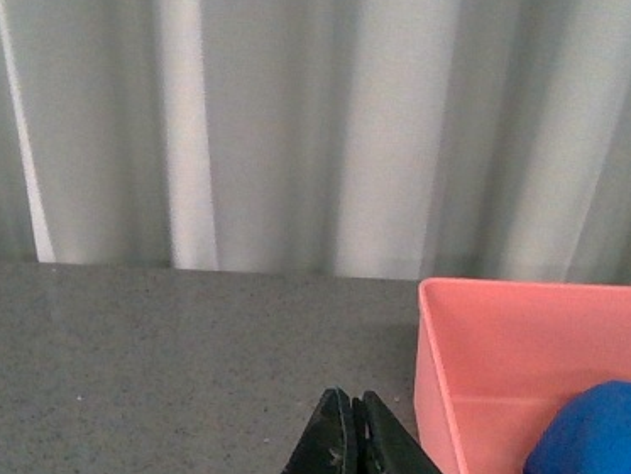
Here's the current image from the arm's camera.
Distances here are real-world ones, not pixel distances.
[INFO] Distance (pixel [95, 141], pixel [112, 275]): 12.9 centimetres
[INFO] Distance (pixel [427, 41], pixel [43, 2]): 31.3 centimetres
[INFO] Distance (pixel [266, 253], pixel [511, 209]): 24.2 centimetres
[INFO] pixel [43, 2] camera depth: 54.0 centimetres
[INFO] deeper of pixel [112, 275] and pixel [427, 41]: pixel [112, 275]
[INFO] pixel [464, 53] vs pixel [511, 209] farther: pixel [511, 209]
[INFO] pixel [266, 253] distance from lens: 67.5 centimetres
